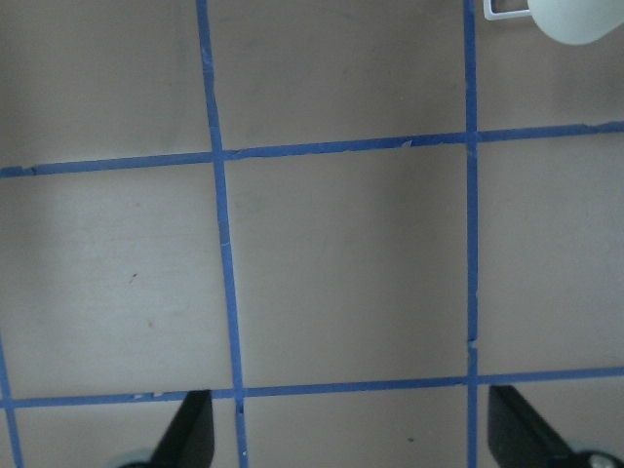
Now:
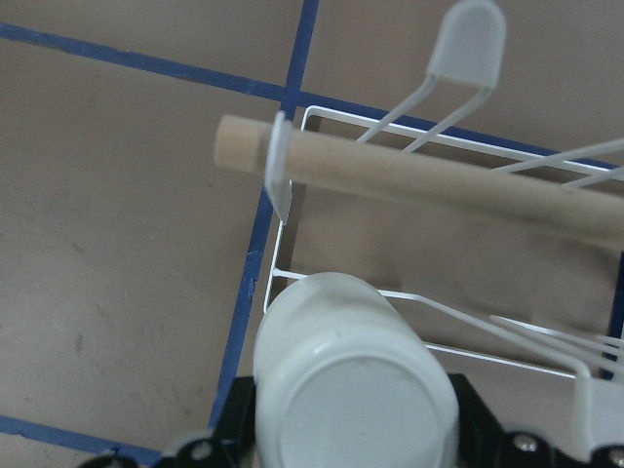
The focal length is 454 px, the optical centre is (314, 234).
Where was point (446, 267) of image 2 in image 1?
out of view
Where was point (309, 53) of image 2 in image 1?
out of view
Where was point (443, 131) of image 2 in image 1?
out of view
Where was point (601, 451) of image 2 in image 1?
on the gripper
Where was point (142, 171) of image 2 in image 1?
out of view
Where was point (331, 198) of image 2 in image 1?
out of view
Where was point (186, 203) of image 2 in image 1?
out of view
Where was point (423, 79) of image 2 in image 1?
out of view
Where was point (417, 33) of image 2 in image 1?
out of view
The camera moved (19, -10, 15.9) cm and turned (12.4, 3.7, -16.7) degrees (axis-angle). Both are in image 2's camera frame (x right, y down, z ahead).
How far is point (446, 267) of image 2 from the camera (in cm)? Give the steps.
In image 1: out of view, so can't triangulate
Estimated depth ≈ 28.4 cm
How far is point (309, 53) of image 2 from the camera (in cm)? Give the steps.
In image 1: out of view, so can't triangulate
Estimated depth ≈ 28.9 cm
